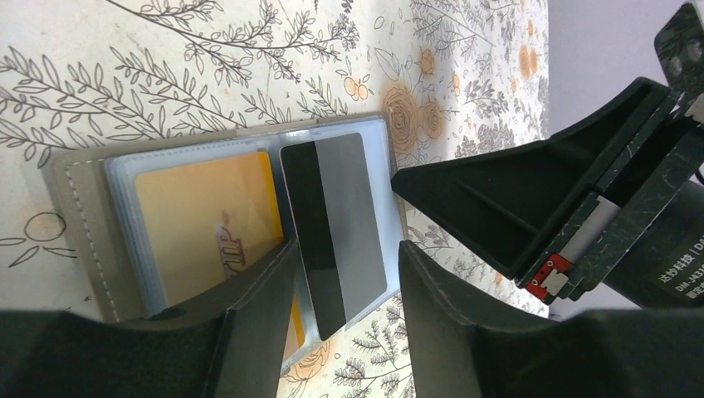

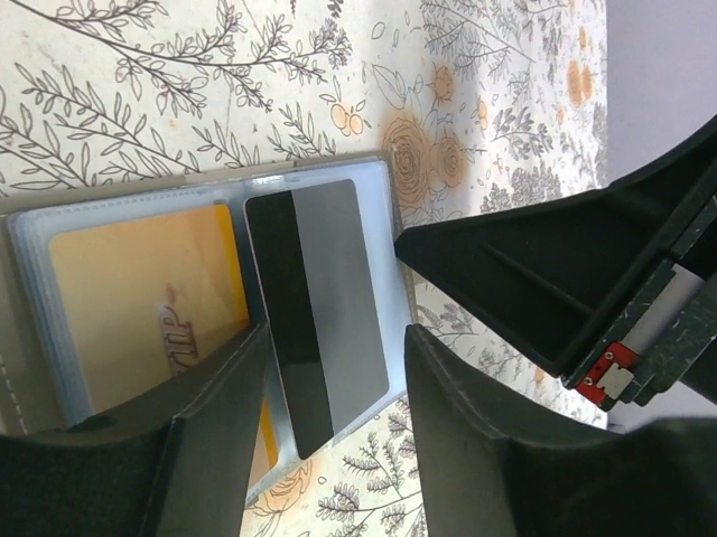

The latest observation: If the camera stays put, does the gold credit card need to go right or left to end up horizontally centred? right
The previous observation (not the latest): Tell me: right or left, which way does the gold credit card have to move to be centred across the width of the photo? right
